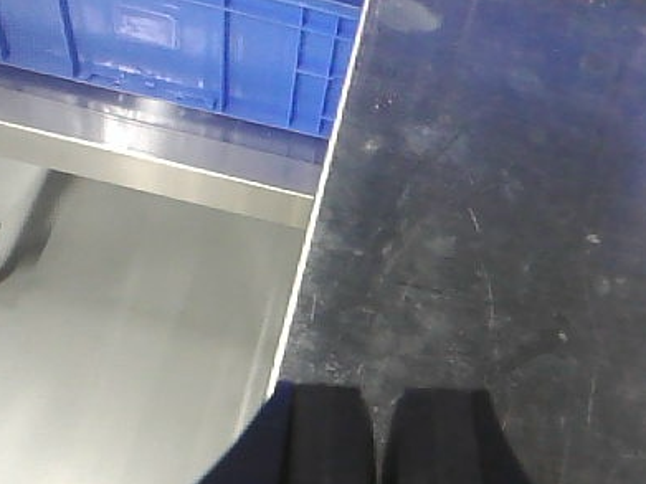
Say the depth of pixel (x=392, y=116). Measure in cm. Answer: 29.1 cm or so.
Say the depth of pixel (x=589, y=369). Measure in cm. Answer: 24.9 cm or so.
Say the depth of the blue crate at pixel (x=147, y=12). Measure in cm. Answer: 68.8 cm or so.
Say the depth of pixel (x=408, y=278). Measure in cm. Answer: 25.8 cm or so.
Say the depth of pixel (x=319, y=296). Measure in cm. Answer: 25.1 cm or so.
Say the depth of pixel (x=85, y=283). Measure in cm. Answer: 115.2 cm or so.
